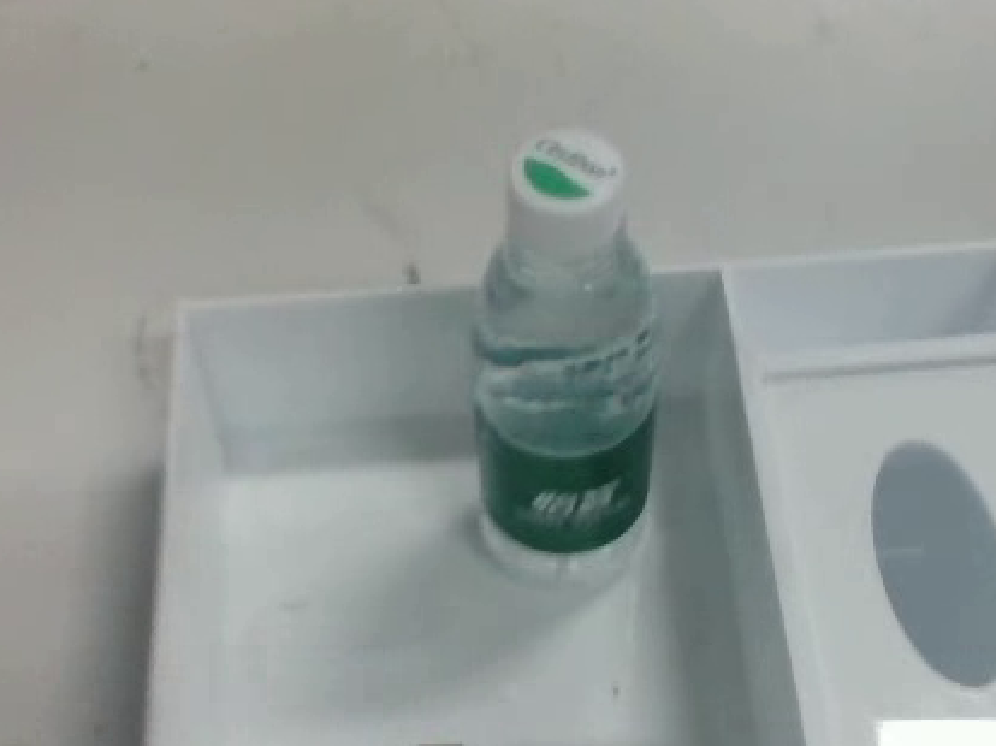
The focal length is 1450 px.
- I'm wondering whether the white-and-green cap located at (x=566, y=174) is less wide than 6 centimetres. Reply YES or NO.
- YES
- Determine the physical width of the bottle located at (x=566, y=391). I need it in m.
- I'd estimate 0.056 metres.
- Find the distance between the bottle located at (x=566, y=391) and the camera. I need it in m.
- That's 0.440 metres.
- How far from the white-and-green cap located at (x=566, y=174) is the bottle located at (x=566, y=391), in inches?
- ~2.7 inches
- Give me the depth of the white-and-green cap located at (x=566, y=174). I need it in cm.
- Somewhere near 40.1 centimetres.
